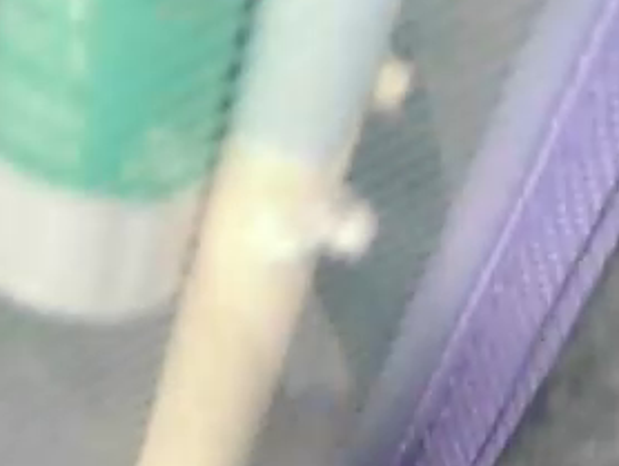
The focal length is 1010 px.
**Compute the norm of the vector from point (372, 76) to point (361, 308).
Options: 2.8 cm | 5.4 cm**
2.8 cm

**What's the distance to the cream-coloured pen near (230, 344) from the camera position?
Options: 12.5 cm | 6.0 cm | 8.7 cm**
12.5 cm

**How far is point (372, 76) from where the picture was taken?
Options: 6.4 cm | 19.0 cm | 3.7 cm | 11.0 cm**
11.0 cm

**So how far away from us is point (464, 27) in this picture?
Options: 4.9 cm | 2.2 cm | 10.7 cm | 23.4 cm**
10.7 cm

